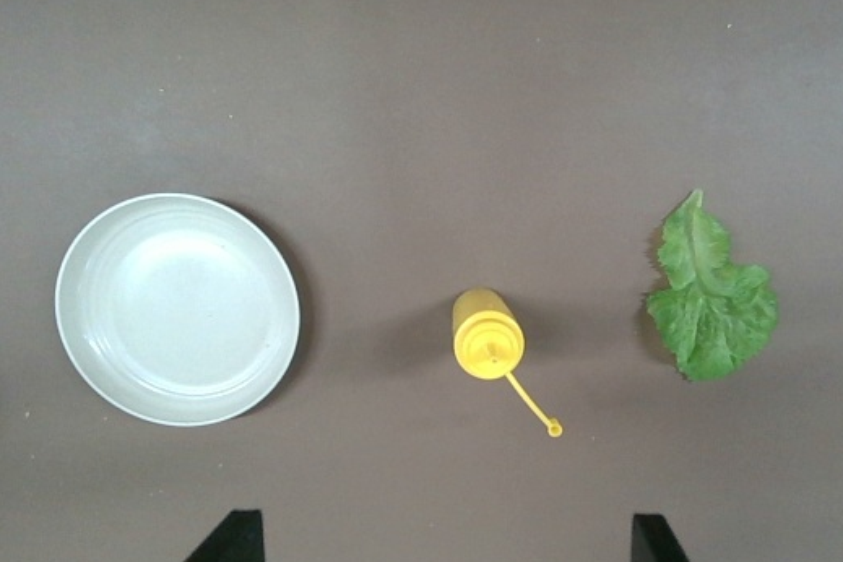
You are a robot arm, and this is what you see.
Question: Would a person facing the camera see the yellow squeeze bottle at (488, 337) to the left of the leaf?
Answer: no

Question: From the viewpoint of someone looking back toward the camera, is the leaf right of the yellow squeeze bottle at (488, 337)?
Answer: no

